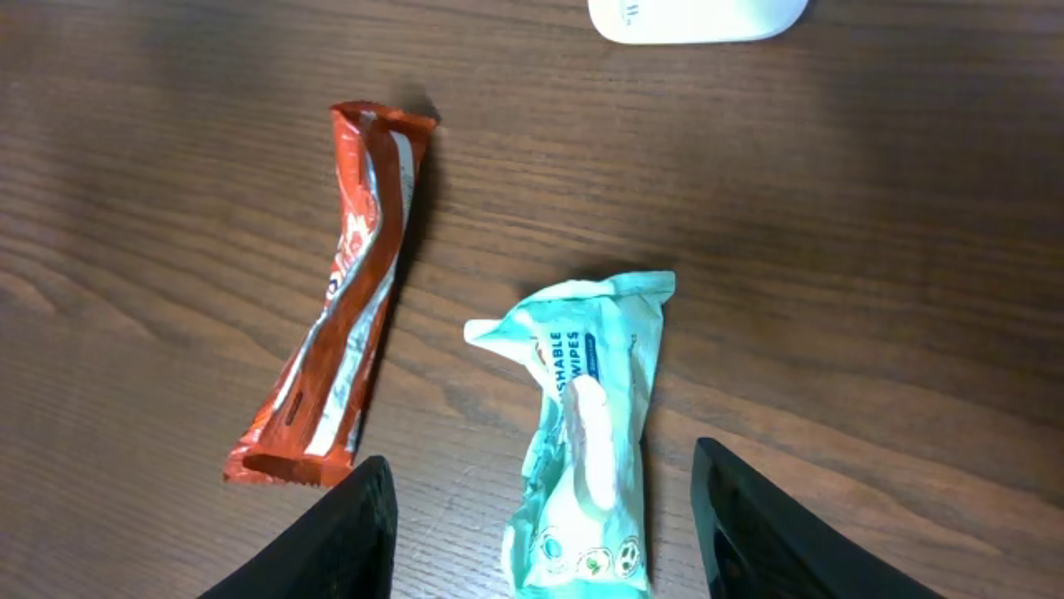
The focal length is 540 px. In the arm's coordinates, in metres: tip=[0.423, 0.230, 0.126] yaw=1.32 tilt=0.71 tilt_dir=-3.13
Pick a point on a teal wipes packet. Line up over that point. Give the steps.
Teal wipes packet: at (582, 330)
Going straight down, the gripper lands at: (587, 468)
Offset right in the picture ≈ -0.001 m
Offset up in the picture ≈ 0.046 m
Picture right, in the arm's axes = (cos(yaw), sin(yaw)) = (cos(1.32), sin(1.32)) = (0.248, 0.969)
Picture up, in the arm's axes = (-sin(yaw), cos(yaw)) = (-0.969, 0.248)
Move = offset right × picture right + offset up × picture up = -0.001 × (0.248, 0.969) + 0.046 × (-0.969, 0.248) = (-0.045, 0.010) m
Target = tip + move = (0.423, 0.230) + (-0.045, 0.010) = (0.378, 0.240) m
Distance to move = √((-0.045)² + 0.010²) = 0.046 m
Lined up to begin with (within 0.02 m)? 0.046 ≥ 0.02, so no
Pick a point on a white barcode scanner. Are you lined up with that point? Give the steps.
White barcode scanner: at (758, 24)
Going straight down, the gripper lands at: (587, 468)
Offset right in the picture ≈ 0.075 m
Offset up in the picture ≈ 0.178 m
Picture right, in the arm's axes = (cos(yaw), sin(yaw)) = (cos(1.32), sin(1.32)) = (0.248, 0.969)
Picture up, in the arm's axes = (-sin(yaw), cos(yaw)) = (-0.969, 0.248)
Move = offset right × picture right + offset up × picture up = 0.075 × (0.248, 0.969) + 0.178 × (-0.969, 0.248) = (-0.154, 0.117) m
Target = tip + move = (0.423, 0.230) + (-0.154, 0.117) = (0.269, 0.347) m
Distance to move = √((-0.154)² + 0.117²) = 0.193 m
Lined up (within 0.02 m)? 0.193 ≥ 0.02, so no
